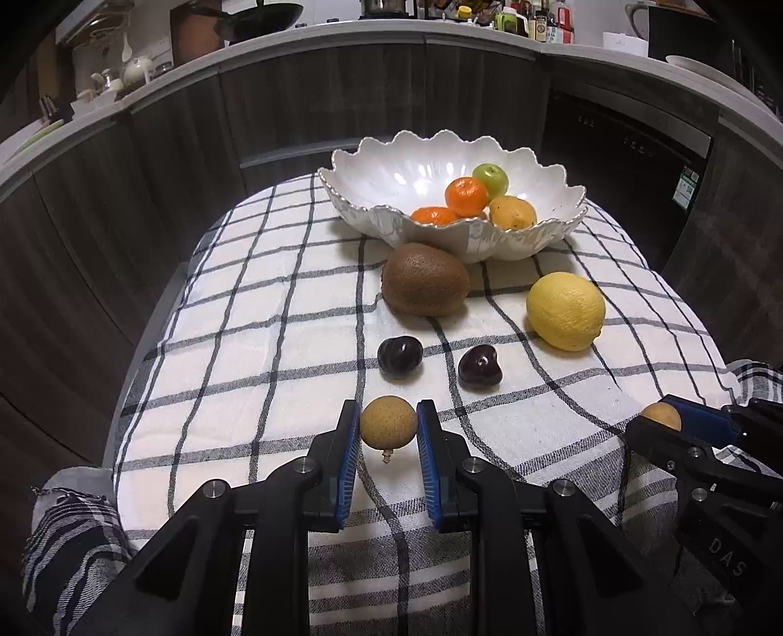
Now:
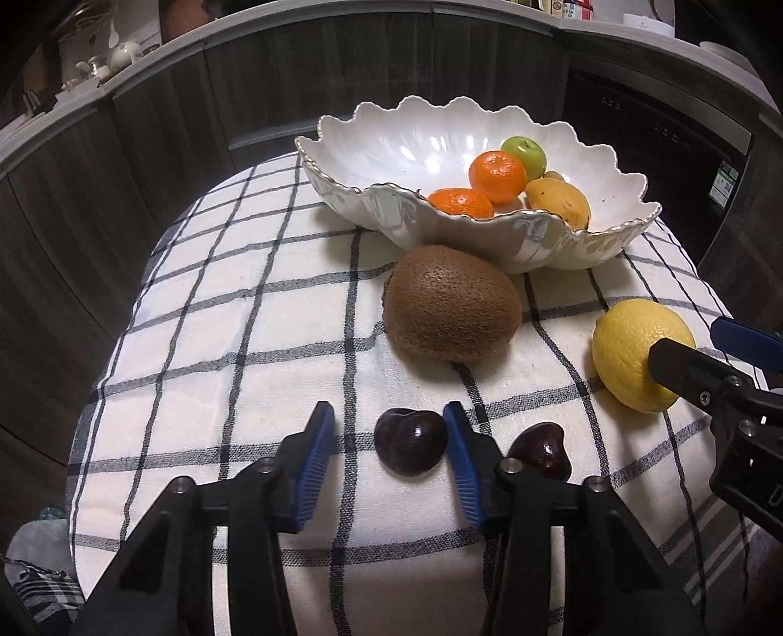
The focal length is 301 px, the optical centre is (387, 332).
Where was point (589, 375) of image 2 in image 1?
[527, 329]
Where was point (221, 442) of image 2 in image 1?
[271, 369]
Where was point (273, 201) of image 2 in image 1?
[295, 215]
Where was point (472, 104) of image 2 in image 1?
[452, 136]
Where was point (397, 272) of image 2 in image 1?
[389, 262]
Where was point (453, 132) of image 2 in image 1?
[437, 160]
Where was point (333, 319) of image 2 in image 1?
[347, 294]
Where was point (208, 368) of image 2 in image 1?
[258, 326]
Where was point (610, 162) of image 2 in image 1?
[561, 179]
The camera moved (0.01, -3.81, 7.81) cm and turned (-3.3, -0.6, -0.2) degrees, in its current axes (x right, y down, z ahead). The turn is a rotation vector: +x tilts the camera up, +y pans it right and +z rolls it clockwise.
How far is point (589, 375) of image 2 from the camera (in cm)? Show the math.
Match in image 1: (527, 329)
Lens distortion: too large to triangulate
Estimated depth ≈ 13.6 cm
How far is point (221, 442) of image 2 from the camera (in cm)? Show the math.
Match in image 1: (271, 369)
Lens distortion: too large to triangulate
Estimated depth ≈ 12.1 cm
